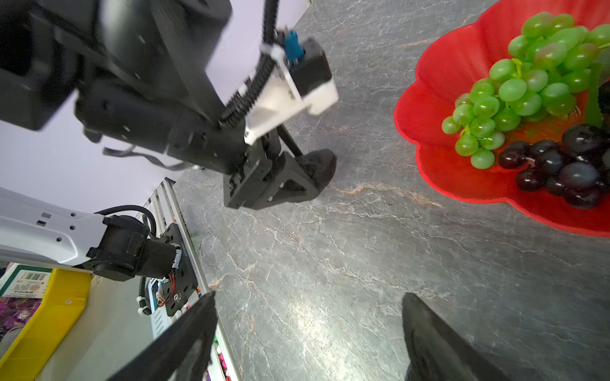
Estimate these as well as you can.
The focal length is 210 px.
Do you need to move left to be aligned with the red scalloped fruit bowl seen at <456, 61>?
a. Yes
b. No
b
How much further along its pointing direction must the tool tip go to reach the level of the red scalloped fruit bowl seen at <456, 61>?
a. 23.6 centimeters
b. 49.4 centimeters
a
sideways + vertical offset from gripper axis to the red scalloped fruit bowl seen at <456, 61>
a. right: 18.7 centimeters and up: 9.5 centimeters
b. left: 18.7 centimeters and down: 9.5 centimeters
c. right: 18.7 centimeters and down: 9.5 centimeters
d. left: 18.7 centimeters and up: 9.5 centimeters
a
